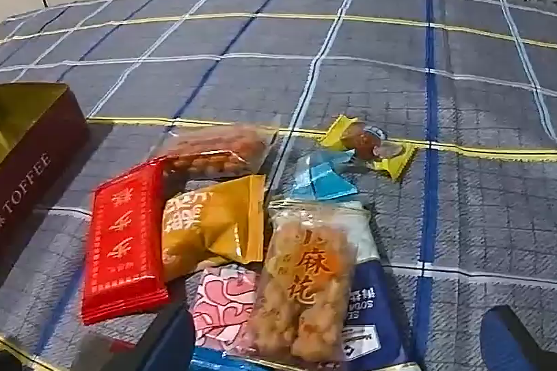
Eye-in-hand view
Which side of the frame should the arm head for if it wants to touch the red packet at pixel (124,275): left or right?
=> left
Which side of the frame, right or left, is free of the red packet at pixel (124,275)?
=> right
